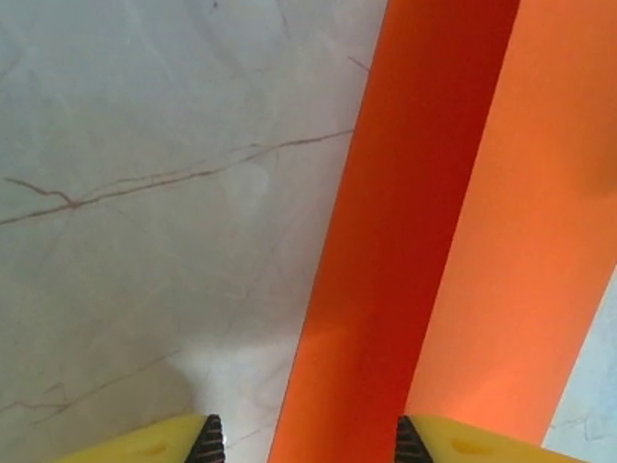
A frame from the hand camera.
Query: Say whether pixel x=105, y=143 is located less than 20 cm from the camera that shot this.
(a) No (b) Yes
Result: b
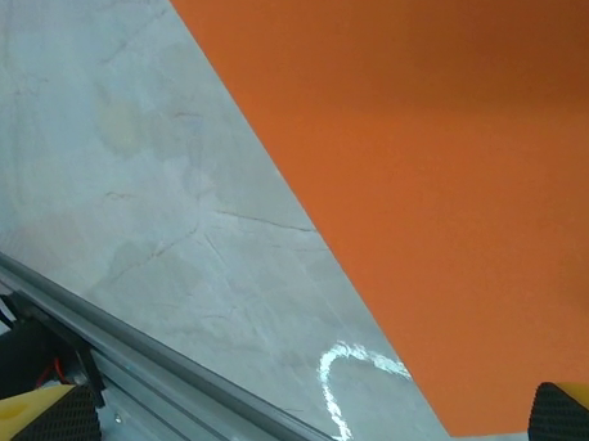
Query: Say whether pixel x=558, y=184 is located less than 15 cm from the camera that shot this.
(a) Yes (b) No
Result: a
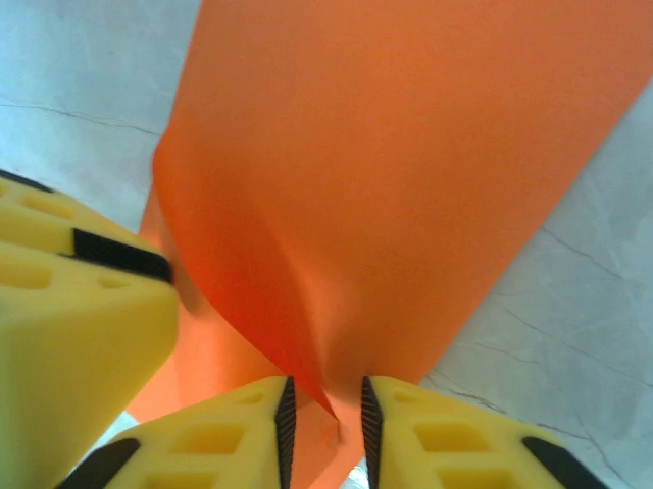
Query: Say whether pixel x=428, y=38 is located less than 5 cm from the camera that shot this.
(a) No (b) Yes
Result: a
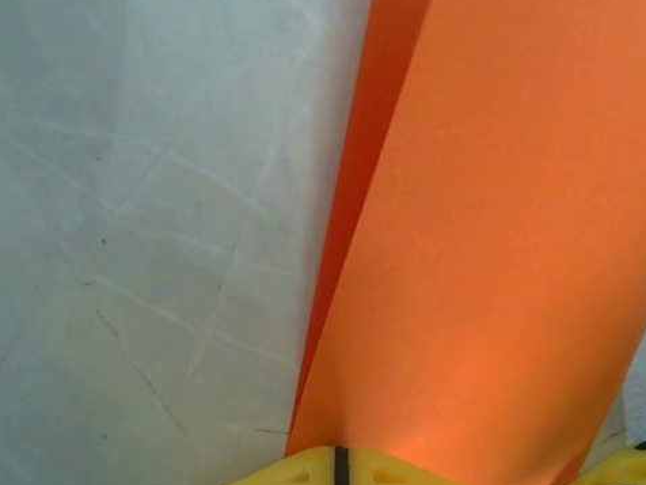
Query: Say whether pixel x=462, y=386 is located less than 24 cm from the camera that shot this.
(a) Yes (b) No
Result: a
